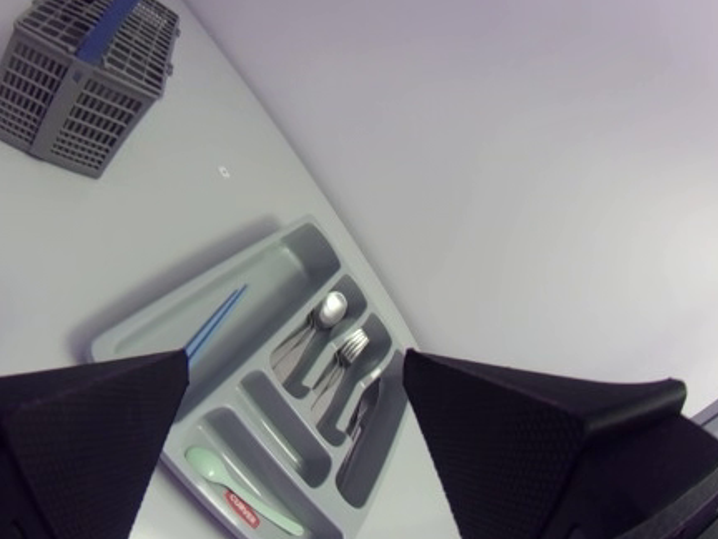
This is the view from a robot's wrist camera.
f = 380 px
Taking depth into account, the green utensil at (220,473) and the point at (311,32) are 0.755 m apart.
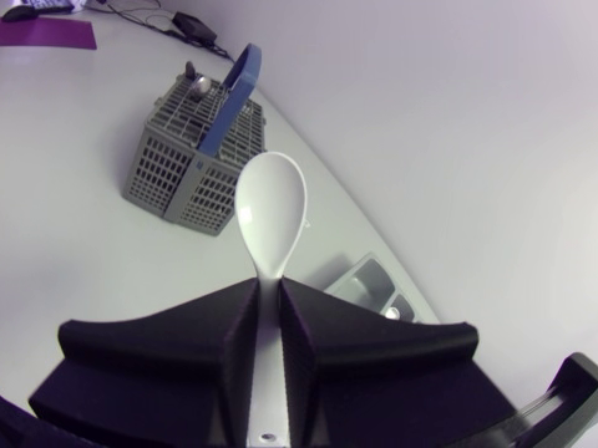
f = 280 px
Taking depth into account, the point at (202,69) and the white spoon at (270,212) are 0.830 m apart.
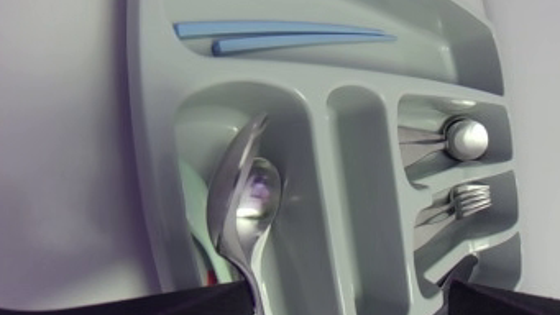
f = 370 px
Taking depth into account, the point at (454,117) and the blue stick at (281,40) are 0.220 m apart.
